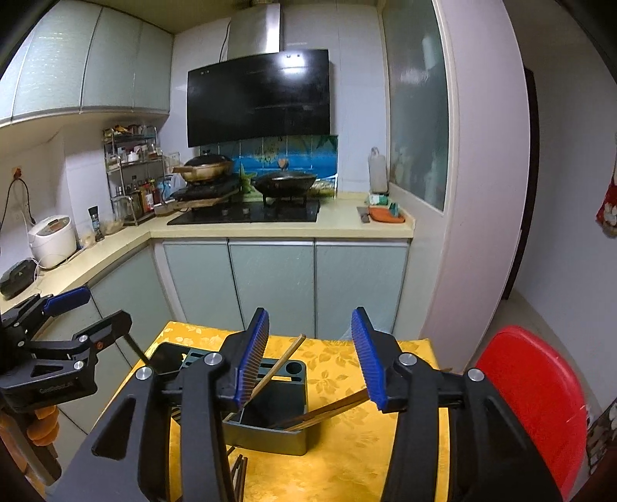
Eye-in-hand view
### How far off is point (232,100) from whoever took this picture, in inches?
41.8

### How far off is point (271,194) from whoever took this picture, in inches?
42.2

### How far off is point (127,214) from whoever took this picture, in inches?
41.6

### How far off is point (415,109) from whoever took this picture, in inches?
29.1

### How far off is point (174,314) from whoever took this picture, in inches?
46.8

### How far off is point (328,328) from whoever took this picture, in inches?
43.5

